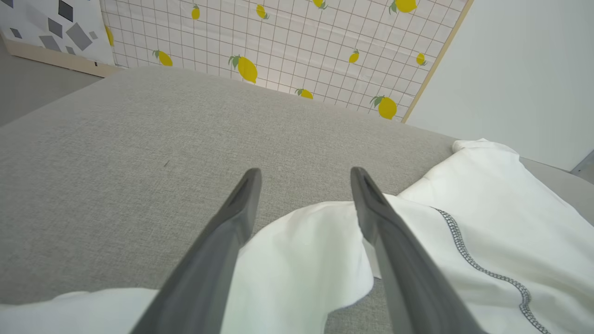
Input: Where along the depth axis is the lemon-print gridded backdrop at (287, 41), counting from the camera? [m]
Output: 0.806 m
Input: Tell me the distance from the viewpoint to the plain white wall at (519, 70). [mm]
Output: 923 mm
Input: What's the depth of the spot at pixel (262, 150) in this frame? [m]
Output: 0.254 m
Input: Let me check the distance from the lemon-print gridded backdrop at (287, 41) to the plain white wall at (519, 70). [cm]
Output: 99.4 cm
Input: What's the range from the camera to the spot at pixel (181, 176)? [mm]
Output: 205 mm
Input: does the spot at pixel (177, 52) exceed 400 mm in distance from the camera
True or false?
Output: True
